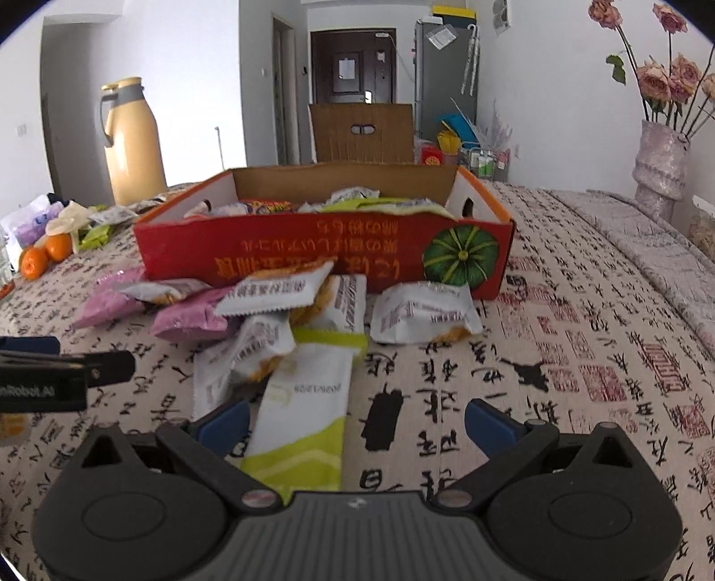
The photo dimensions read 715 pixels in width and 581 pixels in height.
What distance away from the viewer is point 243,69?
2091 millimetres

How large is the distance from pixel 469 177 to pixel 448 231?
0.561 feet

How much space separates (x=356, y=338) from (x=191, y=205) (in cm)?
28.2

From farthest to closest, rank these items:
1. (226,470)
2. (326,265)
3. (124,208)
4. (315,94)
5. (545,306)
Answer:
1. (315,94)
2. (124,208)
3. (545,306)
4. (326,265)
5. (226,470)

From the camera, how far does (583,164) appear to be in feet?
3.016

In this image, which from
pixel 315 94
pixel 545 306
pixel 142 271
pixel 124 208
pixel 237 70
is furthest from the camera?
pixel 315 94

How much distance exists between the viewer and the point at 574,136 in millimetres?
947

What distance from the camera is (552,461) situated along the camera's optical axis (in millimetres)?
75

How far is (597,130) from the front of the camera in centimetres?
77.8

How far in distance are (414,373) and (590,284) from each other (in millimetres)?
244

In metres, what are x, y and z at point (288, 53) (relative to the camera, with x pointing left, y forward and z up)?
(0.850, 2.950, 3.233)

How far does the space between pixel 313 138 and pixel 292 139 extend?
2.912 m

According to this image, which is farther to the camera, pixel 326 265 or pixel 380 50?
pixel 380 50

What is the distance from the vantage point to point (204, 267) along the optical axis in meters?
0.265

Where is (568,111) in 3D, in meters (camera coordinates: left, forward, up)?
(-0.854, 0.948, 0.865)

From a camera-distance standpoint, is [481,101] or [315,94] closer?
[481,101]

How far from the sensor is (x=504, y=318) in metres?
0.244

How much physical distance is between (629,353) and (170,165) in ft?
11.262

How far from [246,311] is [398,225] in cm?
12.0

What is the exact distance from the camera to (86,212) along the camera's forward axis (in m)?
0.429

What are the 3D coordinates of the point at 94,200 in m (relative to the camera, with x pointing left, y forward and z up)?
(3.041, 2.722, 1.403)

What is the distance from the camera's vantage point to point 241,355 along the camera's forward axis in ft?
0.532

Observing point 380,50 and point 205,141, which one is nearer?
point 205,141
